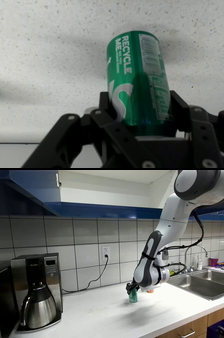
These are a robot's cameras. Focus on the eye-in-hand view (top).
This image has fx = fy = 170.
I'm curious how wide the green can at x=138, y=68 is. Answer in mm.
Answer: 53 millimetres.
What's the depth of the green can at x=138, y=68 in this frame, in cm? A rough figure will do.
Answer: 15 centimetres.
